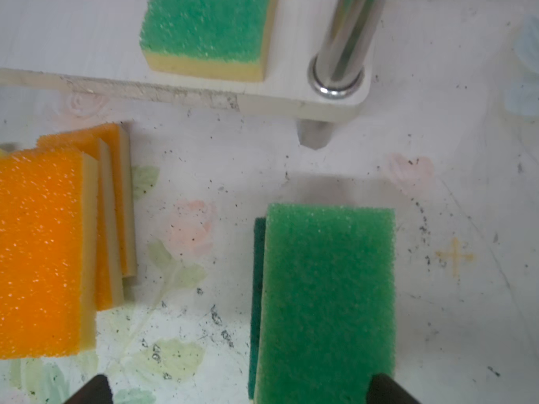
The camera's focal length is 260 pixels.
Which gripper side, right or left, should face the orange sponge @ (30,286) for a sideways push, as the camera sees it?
Left
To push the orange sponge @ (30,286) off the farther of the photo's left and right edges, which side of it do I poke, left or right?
Left
